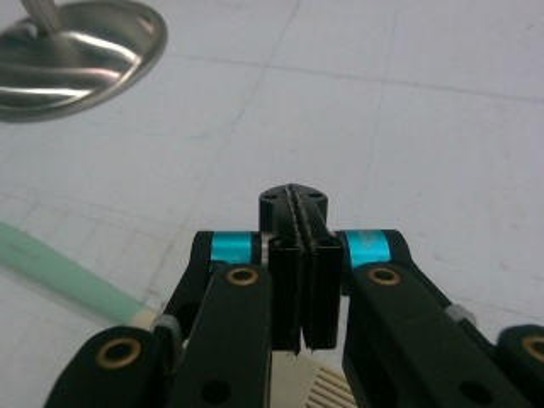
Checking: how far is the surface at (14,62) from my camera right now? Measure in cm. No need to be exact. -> 24 cm
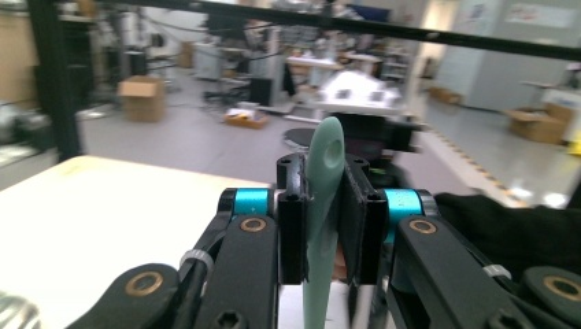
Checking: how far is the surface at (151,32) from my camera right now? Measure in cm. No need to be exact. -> 352 cm
